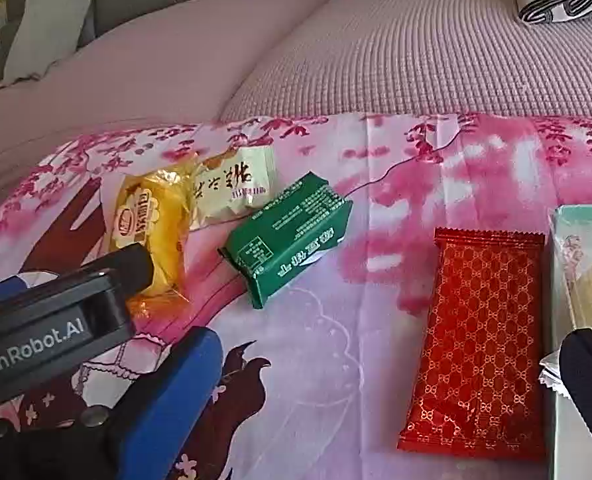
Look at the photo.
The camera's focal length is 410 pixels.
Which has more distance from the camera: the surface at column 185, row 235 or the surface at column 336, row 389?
The surface at column 185, row 235
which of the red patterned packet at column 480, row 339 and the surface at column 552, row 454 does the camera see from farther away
The red patterned packet at column 480, row 339
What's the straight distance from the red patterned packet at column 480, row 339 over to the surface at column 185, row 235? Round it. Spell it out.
Eighteen centimetres
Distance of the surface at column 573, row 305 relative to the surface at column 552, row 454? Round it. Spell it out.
Six centimetres
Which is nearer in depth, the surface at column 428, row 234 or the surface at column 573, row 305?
The surface at column 573, row 305
